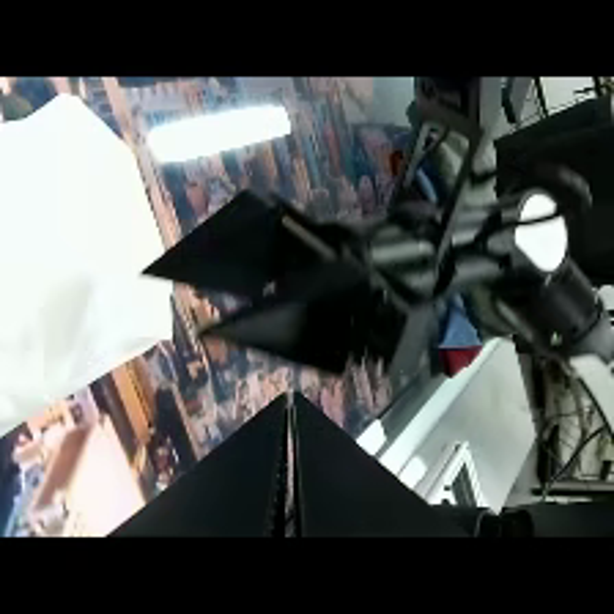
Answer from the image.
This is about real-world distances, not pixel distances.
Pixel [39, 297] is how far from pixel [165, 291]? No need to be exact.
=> About 120 millimetres.
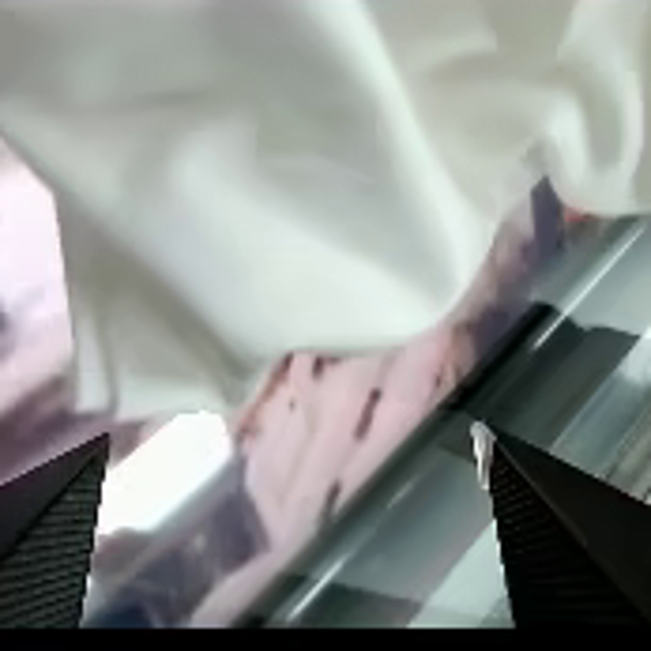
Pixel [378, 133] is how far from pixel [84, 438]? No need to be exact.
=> About 107 millimetres.
